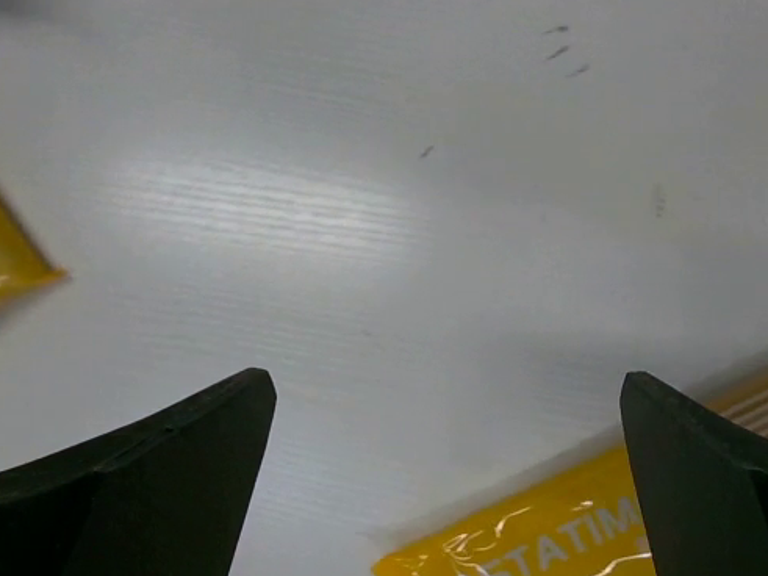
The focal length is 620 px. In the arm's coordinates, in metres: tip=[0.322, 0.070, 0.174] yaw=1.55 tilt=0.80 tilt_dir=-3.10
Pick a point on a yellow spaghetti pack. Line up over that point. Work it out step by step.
Yellow spaghetti pack: at (543, 573)
Spot straight below the gripper: (479, 318)
Gap right in the image ≈ 0.034 m
Gap up in the image ≈ -0.123 m
Image right, in the arm's axes = (cos(yaw), sin(yaw)) = (cos(1.55), sin(1.55)) = (0.021, 1.000)
Image up, in the arm's axes = (-sin(yaw), cos(yaw)) = (-1.000, 0.021)
Move = gap right × image right + gap up × image up = 0.034 × (0.021, 1.000) + (-0.123) × (-1.000, 0.021) = (0.124, 0.031) m
Goal = tip + move = (0.322, 0.070) + (0.124, 0.031) = (0.446, 0.101) m
Distance to move = √(0.124² + 0.031²) = 0.128 m
Lined up before the move (within 0.02 m)? 0.128 ≥ 0.02, so no
